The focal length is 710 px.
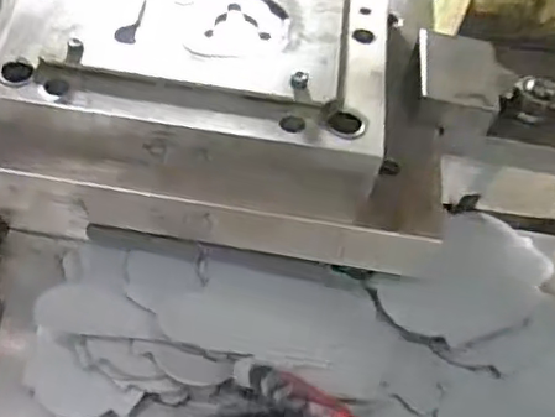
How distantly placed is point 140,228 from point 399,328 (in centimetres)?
25.0

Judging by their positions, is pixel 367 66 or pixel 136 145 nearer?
pixel 136 145

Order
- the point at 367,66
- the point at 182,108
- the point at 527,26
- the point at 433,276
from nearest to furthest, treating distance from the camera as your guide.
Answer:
1. the point at 182,108
2. the point at 367,66
3. the point at 433,276
4. the point at 527,26

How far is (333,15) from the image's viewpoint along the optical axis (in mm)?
640

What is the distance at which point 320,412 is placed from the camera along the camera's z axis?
18.12 inches

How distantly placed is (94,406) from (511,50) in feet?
2.406

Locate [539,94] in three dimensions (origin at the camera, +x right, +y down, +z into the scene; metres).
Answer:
(0.227, -0.098, 0.676)

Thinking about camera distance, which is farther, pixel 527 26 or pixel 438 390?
pixel 527 26

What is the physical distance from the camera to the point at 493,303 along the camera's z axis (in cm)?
69.1

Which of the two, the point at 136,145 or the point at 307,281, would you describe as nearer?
the point at 136,145

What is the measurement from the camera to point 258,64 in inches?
23.27

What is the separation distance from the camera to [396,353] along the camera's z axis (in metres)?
0.642

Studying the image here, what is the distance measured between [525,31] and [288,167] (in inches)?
22.11

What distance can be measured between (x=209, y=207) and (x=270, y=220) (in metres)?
0.051

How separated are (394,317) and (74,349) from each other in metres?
0.287

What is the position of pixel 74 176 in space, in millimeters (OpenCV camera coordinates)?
(-164, -26, 565)

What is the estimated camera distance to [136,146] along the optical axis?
0.556 meters

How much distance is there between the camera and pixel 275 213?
0.583 metres

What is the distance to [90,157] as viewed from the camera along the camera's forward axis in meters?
0.561

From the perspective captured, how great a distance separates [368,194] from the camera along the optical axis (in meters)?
0.576

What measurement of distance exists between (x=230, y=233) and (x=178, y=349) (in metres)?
0.106

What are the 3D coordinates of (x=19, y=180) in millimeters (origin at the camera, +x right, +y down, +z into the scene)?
(-212, -24, 568)

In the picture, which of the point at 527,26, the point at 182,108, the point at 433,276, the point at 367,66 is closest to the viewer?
the point at 182,108
